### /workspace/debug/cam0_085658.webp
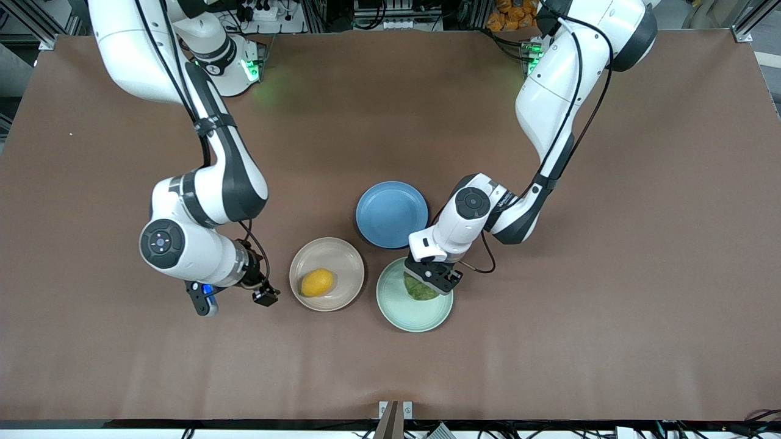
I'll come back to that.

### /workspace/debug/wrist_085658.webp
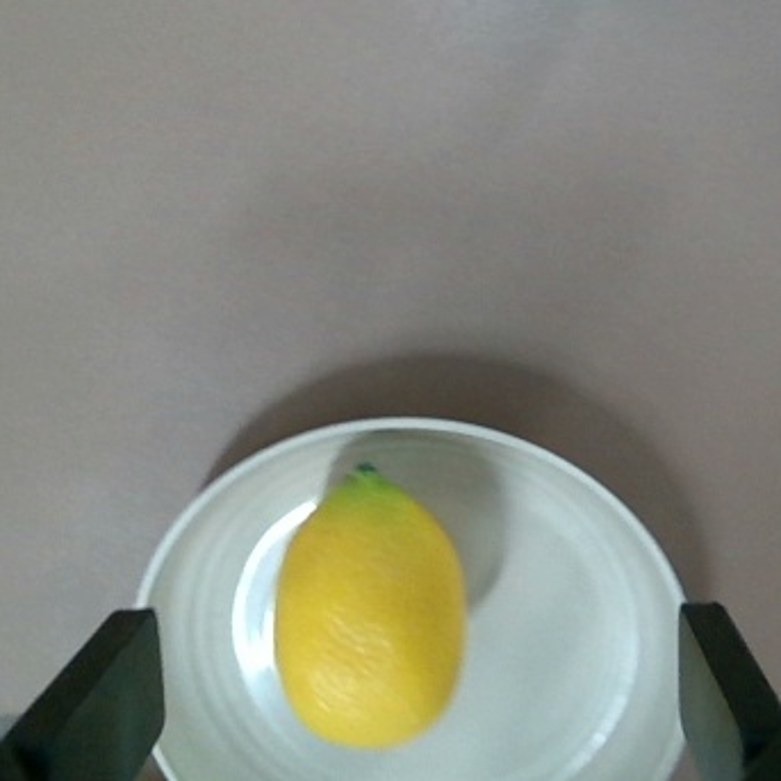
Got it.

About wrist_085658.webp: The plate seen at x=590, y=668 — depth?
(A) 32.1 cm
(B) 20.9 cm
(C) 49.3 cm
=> A
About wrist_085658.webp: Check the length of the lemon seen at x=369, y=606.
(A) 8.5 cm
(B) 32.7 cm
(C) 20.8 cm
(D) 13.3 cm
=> A
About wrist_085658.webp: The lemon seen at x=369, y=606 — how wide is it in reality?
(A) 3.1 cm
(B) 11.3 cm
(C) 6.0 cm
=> C
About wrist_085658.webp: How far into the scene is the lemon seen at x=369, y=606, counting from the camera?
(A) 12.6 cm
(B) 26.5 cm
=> B
